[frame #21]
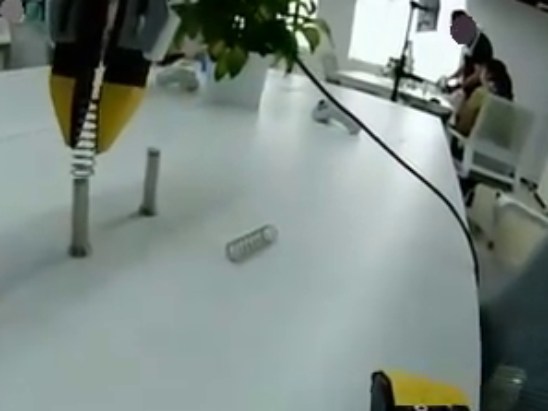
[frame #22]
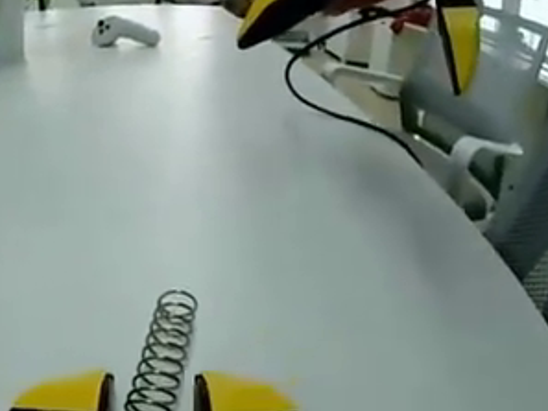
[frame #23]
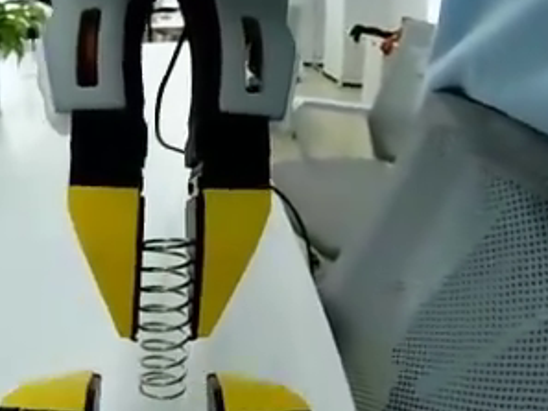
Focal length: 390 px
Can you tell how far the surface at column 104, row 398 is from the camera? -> roughly 0.181 m
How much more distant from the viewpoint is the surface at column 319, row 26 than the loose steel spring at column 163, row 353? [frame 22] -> roughly 4.410 m
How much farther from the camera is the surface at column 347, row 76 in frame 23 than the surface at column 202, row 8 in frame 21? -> 3.750 m
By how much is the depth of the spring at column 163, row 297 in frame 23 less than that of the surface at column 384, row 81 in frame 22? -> 1.106 m
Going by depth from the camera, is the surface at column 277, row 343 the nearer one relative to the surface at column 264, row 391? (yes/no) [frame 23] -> no
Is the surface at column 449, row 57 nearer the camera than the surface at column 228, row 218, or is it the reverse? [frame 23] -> the surface at column 228, row 218
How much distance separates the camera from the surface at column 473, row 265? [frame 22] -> roughly 0.210 m
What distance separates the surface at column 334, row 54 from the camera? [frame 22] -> roughly 4.603 m
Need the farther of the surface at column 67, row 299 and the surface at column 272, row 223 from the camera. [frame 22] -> the surface at column 272, row 223
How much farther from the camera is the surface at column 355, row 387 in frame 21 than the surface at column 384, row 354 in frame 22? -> 0.055 m
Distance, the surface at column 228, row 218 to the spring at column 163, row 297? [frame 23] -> roughly 0.031 m
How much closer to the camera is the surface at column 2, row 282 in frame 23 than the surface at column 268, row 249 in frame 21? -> 0.083 m
